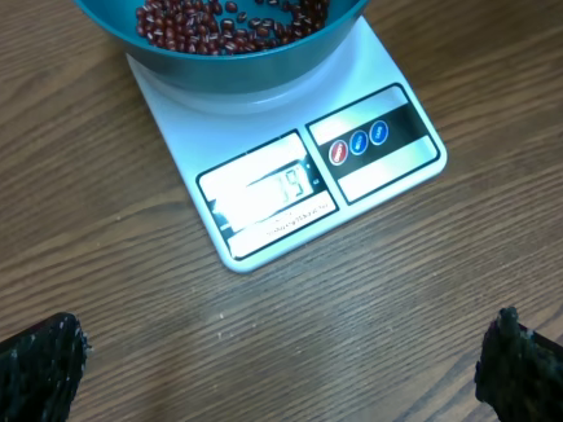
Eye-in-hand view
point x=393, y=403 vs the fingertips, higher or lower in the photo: Lower.
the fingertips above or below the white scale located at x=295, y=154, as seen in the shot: Below.
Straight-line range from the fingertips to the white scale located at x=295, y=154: 165 millimeters.
